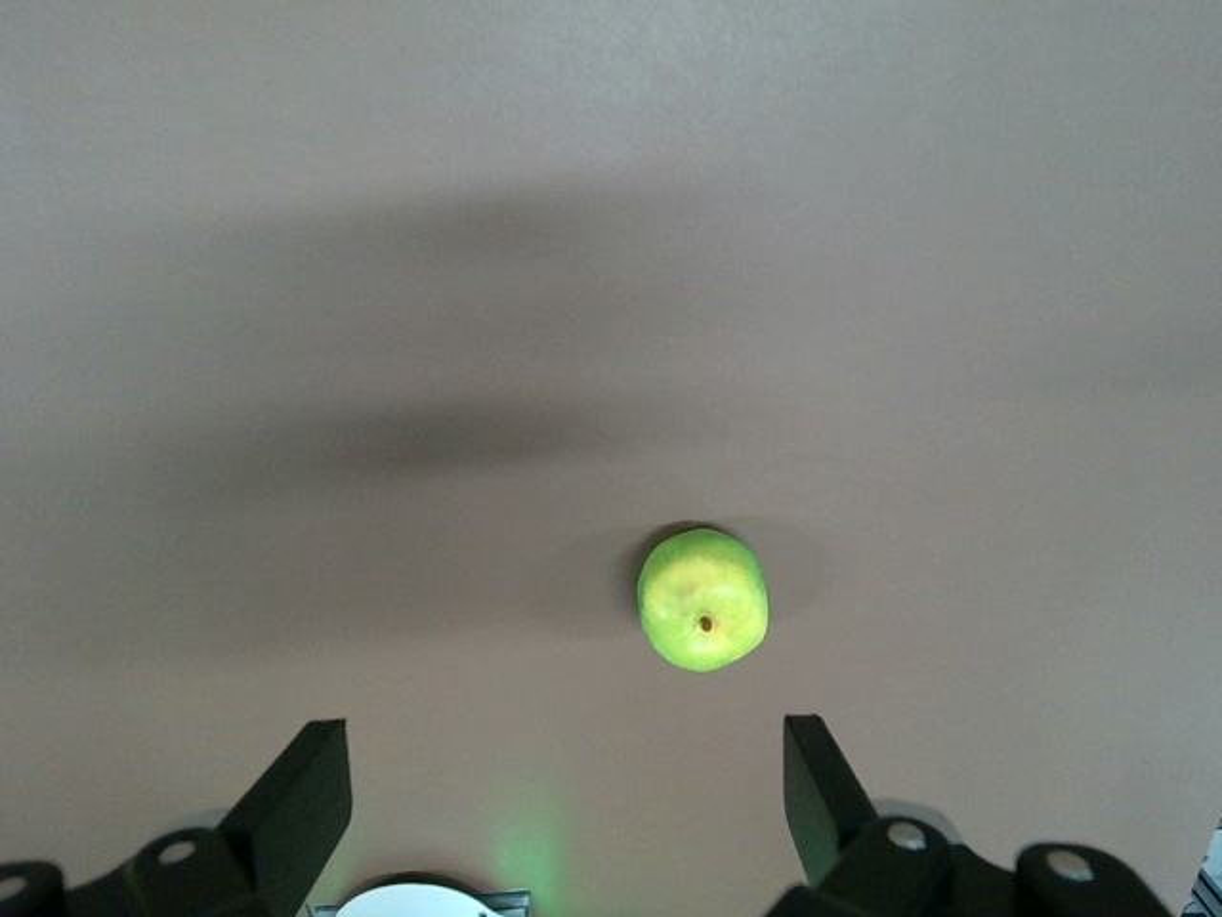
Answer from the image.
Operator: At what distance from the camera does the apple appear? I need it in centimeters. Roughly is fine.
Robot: around 42 centimetres
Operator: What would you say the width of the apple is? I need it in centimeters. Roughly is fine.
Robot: around 7 centimetres
